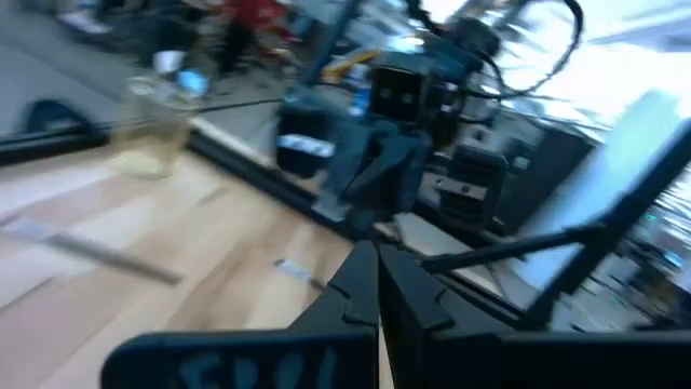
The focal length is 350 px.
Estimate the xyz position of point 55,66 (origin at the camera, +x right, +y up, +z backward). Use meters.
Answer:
(-2.175, 0.976, -2.567)

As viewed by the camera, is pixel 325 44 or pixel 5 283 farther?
pixel 325 44

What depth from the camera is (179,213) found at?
16.03 inches

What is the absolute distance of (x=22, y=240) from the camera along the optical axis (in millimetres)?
270

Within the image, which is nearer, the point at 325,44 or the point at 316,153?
the point at 316,153

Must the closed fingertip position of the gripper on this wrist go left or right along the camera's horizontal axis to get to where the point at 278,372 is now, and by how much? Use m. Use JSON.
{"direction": "left", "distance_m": 0.018}

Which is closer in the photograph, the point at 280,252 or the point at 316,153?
the point at 316,153

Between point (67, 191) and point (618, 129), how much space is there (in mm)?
4227

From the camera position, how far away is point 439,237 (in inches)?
33.15

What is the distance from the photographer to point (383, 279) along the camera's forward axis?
86mm

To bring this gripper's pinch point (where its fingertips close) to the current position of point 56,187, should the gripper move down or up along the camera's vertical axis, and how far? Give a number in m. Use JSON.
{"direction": "up", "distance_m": 0.029}

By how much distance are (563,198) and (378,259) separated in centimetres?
407.0

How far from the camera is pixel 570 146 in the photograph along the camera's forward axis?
3534mm

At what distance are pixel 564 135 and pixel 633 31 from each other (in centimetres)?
115.3

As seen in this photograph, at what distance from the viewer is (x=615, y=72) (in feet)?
11.67

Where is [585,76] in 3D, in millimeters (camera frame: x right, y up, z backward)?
(2563, 1316, -3741)

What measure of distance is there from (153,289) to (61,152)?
0.719 ft

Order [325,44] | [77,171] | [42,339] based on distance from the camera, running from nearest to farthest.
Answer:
[42,339]
[77,171]
[325,44]

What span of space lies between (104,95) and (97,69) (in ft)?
1.92

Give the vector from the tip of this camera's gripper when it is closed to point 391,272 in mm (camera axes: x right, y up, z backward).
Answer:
(0, 1, 26)

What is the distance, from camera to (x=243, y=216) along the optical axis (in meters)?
0.48

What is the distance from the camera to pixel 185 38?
3.40 meters

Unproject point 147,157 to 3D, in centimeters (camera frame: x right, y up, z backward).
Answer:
(-25.2, 5.1, -43.5)

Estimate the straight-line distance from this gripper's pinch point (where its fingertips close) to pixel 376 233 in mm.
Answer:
513

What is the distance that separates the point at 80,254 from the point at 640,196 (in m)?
0.71

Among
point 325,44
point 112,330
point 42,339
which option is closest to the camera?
point 42,339

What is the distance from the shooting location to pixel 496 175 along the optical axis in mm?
265
